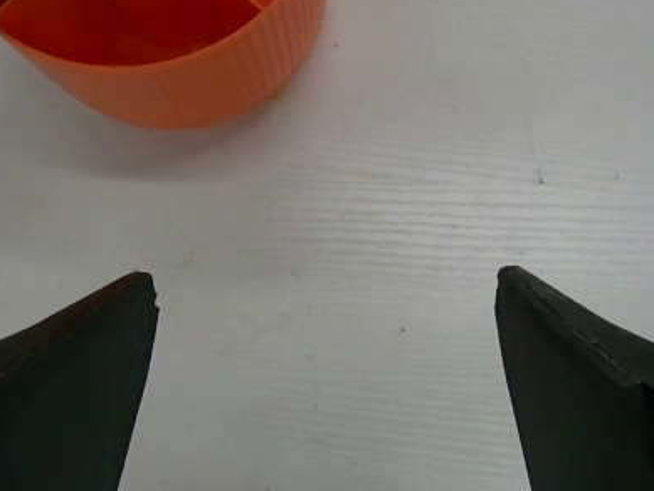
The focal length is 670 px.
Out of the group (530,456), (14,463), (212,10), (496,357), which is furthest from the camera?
(496,357)

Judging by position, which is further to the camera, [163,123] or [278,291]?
[278,291]

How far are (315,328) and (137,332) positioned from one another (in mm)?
182

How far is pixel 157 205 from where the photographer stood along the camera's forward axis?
32.8 centimetres

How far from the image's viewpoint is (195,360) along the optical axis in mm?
316

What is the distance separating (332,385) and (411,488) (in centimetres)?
5.7

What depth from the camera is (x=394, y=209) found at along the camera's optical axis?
323 mm

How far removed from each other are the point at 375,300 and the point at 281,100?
11.1 centimetres

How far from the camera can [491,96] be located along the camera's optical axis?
33.0cm

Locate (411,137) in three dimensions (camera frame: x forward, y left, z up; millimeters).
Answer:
(329, -42, 54)

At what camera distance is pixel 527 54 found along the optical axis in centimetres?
33.3

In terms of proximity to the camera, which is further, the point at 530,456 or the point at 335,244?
the point at 335,244

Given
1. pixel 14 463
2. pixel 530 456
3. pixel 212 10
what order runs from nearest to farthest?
pixel 14 463
pixel 530 456
pixel 212 10

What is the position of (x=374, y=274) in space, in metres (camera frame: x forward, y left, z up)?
(0.319, -0.023, -0.014)

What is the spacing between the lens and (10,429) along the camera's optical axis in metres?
0.089

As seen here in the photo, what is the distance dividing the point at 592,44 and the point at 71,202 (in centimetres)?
27.6

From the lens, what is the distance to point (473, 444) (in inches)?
12.01

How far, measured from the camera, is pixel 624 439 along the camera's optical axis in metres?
0.080

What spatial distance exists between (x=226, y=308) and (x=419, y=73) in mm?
152

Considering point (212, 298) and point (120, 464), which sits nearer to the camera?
point (120, 464)

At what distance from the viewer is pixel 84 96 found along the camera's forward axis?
276 millimetres

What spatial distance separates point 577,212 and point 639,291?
0.154ft

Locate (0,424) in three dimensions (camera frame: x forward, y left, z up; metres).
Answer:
(0.087, 0.041, -0.023)
